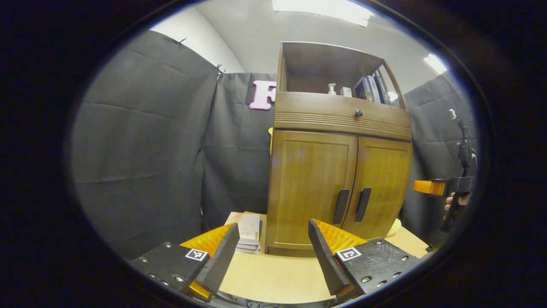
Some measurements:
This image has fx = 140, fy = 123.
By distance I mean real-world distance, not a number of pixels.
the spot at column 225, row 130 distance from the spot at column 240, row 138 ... 6.0 inches
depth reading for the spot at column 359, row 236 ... 16.6 inches
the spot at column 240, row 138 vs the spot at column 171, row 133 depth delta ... 15.2 inches
